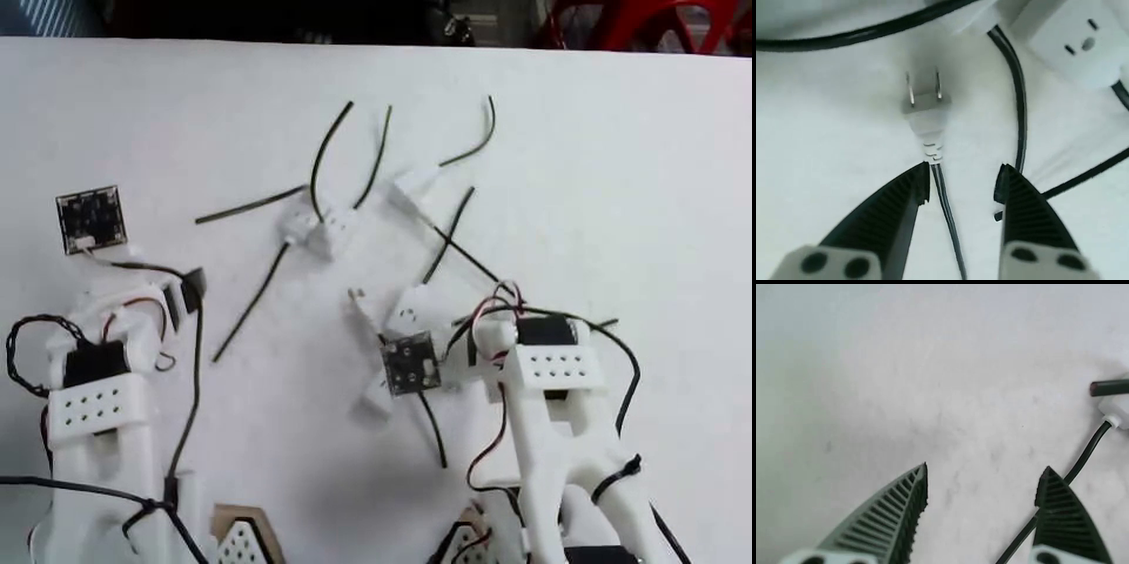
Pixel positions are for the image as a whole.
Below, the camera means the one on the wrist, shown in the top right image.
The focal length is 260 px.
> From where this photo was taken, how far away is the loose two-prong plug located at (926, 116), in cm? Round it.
approximately 14 cm
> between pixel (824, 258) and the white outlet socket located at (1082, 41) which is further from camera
the white outlet socket located at (1082, 41)
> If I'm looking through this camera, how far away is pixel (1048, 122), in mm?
approximately 152 mm
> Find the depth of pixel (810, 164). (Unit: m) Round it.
approximately 0.14 m
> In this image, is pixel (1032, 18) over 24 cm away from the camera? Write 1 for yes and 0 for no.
0
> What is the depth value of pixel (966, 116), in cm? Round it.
approximately 14 cm
